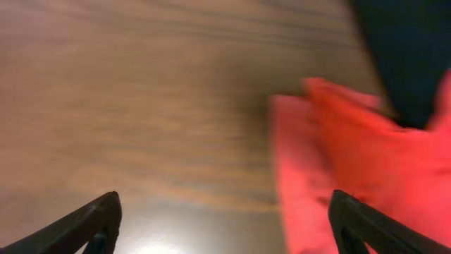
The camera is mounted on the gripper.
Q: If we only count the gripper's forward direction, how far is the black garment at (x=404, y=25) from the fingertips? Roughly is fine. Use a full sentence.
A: Counting only the direction the gripper points, the black garment at (x=404, y=25) is ahead of the jaw tips by 0.20 metres.
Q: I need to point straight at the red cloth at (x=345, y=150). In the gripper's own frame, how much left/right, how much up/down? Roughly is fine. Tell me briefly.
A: It's 0.12 metres to the right and 0.05 metres down.
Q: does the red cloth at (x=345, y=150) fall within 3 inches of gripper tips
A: No
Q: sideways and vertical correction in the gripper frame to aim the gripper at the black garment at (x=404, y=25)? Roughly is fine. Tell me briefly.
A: Move 0.20 metres to the right and 0.07 metres up.
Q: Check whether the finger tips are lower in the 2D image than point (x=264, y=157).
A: Yes.
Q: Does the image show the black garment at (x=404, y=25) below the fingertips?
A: No.
